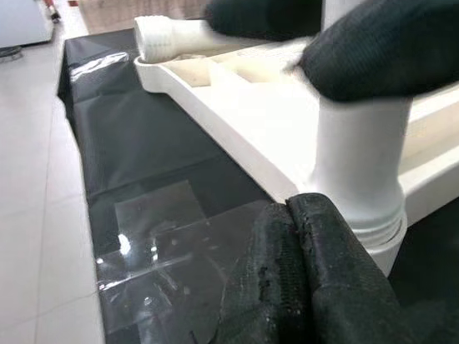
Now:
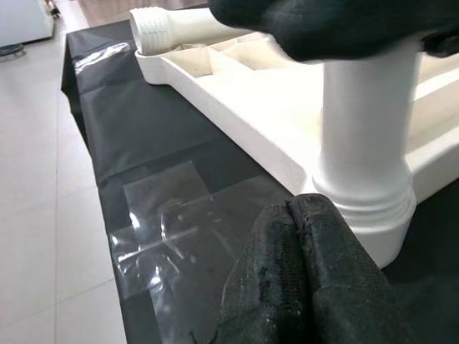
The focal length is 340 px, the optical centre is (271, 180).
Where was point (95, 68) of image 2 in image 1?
[92, 77]
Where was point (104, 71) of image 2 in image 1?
[101, 80]
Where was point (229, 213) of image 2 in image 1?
[227, 240]
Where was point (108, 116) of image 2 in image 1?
[102, 127]
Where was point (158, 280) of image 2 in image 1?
[148, 313]
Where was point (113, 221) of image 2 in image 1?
[102, 242]
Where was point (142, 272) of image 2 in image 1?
[130, 303]
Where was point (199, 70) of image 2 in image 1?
[197, 80]
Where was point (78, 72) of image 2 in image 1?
[73, 80]
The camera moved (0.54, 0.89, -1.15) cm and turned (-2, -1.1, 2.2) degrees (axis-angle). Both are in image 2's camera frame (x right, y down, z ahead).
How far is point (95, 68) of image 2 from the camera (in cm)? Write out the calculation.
Match in image 1: (92, 77)
Lens distortion: small
Without the rotation = (92, 77) rotated by (2, 1.1, -2.2) degrees = (94, 72)
Parallax in y = 72 − 68 = 4 px, too small to triangulate
Depth ≈ 45.7 cm
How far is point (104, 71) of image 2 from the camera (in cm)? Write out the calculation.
Match in image 1: (101, 80)
Lens distortion: small
Without the rotation = (101, 80) rotated by (2, 1.1, -2.2) degrees = (103, 75)
Parallax in y = 75 − 71 = 4 px, too small to triangulate
Depth ≈ 44.6 cm
